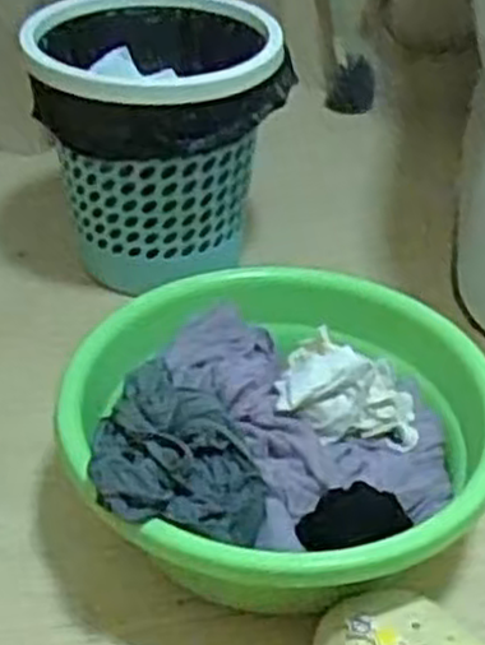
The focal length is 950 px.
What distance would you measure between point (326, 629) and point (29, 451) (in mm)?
343

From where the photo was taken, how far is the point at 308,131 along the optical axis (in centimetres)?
133.0

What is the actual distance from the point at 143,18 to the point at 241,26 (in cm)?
11.2

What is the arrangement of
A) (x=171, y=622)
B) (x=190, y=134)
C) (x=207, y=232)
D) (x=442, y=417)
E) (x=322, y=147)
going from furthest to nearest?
(x=322, y=147), (x=207, y=232), (x=190, y=134), (x=442, y=417), (x=171, y=622)

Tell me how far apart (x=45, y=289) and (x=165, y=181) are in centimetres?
21.9

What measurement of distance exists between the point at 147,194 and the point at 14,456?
29.7cm

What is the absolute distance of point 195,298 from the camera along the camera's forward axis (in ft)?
2.88

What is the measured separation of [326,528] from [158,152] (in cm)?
42.5

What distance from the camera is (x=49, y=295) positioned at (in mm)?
1092

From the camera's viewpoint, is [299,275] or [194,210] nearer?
[299,275]

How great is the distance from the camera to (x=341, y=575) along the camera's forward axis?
2.123ft

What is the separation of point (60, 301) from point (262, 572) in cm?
53.3

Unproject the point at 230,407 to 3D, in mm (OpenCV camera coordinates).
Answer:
(-10, 69, 771)

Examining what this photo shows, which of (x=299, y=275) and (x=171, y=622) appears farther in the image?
(x=299, y=275)

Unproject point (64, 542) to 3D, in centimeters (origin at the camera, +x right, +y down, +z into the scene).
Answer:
(-14.9, 18.4, 78.9)

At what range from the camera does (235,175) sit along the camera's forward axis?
100.4 centimetres

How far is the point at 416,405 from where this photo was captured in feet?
2.67

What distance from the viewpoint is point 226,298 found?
0.89 m

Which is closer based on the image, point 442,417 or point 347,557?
point 347,557

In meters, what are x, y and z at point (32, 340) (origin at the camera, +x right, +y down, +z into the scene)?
(-0.231, 0.021, 1.057)

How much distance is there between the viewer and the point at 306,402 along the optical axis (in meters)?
0.76

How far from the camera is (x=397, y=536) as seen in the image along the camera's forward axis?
2.166 feet

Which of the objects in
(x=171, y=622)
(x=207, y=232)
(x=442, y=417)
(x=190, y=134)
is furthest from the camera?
(x=207, y=232)
